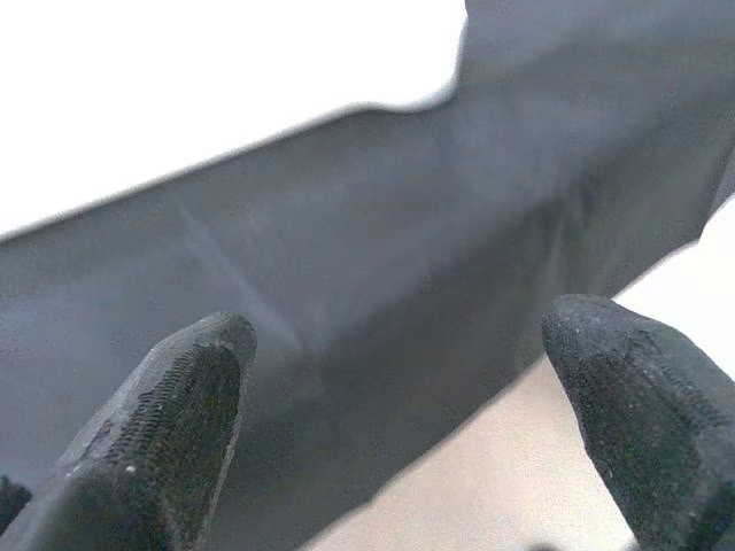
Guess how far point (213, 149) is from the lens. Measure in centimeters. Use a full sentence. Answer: From where the picture was taken, point (213, 149) is about 22.9 centimeters away.
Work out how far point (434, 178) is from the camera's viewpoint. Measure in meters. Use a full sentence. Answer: From the lens, point (434, 178) is about 0.230 meters away.
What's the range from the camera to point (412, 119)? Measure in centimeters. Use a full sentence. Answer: Point (412, 119) is at a depth of 25.9 centimeters.
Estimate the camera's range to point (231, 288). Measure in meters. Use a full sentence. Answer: Point (231, 288) has a depth from the camera of 0.188 meters.
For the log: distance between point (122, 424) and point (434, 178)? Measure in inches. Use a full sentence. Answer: Point (434, 178) lies at a distance from point (122, 424) of about 7.5 inches.
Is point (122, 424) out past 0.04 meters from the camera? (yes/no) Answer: Yes
